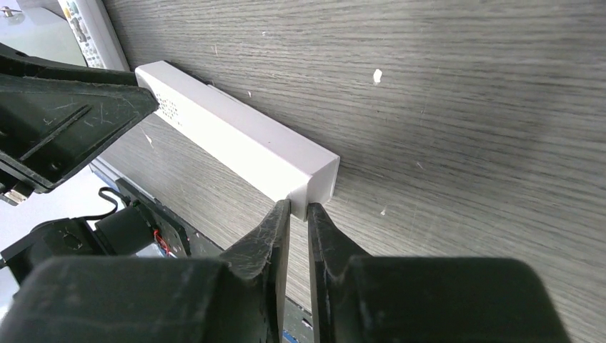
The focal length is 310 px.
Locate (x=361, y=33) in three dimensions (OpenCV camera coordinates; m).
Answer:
(0.020, -0.050, 0.111)

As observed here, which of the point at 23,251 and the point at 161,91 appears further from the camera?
the point at 23,251

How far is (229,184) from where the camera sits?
238 mm

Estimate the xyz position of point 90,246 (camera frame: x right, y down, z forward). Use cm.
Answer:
(-25.9, 8.9, 37.0)

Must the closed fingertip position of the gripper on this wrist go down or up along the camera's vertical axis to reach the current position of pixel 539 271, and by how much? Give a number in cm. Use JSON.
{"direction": "down", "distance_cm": 1.8}

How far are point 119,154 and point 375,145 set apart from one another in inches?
16.58

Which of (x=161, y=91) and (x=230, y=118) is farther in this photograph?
(x=161, y=91)

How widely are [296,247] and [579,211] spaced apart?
15.5 cm

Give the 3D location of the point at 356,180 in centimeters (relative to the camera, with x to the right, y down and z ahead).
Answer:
(2.4, 0.4, 14.5)

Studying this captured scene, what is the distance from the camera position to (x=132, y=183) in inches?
17.95

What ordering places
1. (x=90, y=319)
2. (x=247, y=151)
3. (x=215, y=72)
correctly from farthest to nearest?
(x=215, y=72) > (x=247, y=151) > (x=90, y=319)

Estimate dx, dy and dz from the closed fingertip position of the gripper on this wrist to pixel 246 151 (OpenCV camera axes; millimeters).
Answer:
(-25, -27, 1)

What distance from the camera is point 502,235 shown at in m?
0.109

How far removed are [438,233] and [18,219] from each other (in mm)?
740

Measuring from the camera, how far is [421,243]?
0.445 feet

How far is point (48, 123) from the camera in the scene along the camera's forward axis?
0.586 ft

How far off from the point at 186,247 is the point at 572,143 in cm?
38.6

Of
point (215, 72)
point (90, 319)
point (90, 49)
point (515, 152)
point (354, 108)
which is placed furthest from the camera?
point (90, 49)

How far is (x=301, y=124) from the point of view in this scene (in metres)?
0.154

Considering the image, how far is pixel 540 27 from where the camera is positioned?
7.8 cm

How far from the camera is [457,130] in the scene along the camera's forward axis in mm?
103

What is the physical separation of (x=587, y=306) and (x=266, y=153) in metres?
0.129

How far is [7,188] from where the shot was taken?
0.577ft

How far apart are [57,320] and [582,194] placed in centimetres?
11.9

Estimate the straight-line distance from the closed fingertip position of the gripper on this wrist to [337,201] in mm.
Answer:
23

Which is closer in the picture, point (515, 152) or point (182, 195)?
point (515, 152)

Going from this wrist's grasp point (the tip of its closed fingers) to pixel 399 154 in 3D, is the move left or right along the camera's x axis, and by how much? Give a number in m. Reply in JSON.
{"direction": "right", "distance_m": 0.041}
